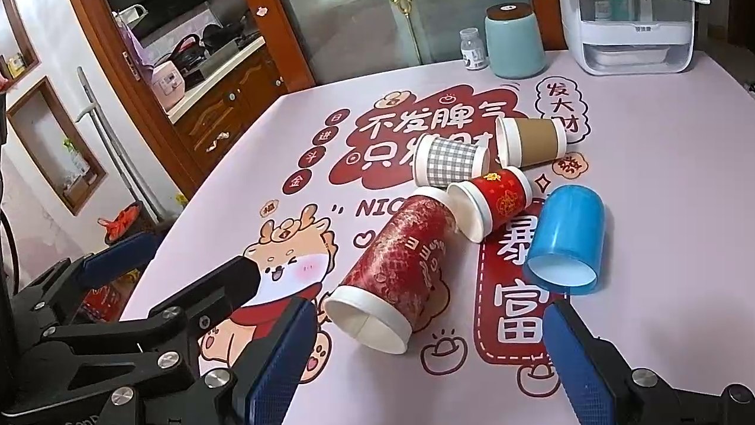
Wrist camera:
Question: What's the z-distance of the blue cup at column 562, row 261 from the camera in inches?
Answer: 13.0 in.

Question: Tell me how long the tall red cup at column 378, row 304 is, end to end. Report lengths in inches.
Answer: 6.7 in.

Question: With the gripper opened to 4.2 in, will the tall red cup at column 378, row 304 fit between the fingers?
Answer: Yes.

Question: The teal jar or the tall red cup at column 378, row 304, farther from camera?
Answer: The teal jar.

